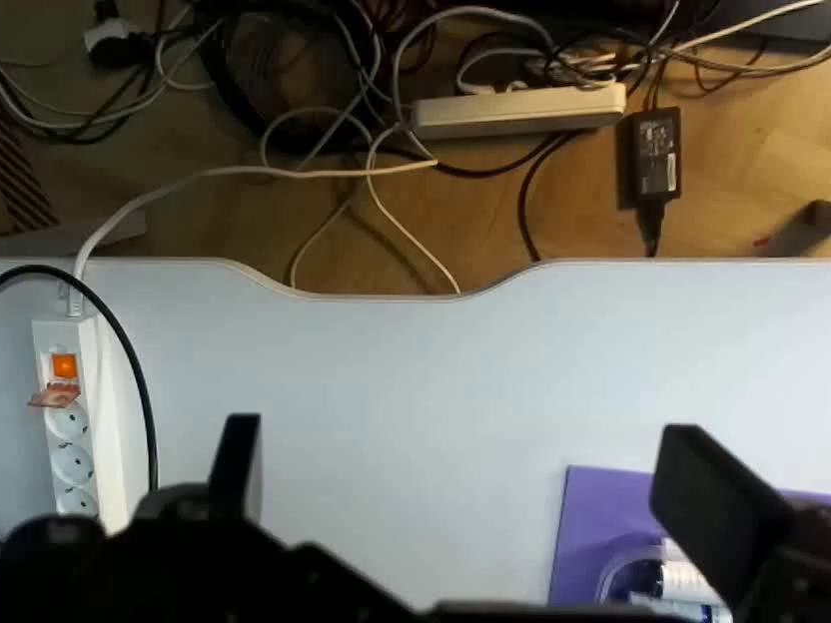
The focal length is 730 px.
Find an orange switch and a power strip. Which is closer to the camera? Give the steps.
Orange switch: pixel (61, 360), depth ≈ 60.3 cm
Power strip: pixel (548, 108), depth ≈ 110.1 cm
Comparison: 60.3 < 110.1
Closer to the camera: orange switch
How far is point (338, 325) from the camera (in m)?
0.58
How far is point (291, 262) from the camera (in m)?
1.34
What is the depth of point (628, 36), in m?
1.08
